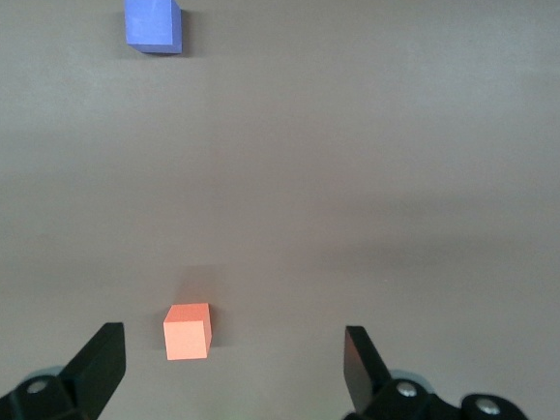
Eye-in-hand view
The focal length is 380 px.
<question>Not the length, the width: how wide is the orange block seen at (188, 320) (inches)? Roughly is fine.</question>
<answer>Maybe 3 inches.</answer>
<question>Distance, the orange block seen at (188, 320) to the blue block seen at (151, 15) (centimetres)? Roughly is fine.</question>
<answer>approx 43 centimetres</answer>
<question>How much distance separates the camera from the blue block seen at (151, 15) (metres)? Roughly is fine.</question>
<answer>About 0.47 metres from the camera.</answer>
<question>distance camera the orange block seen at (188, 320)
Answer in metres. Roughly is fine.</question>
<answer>0.56 metres, roughly.</answer>
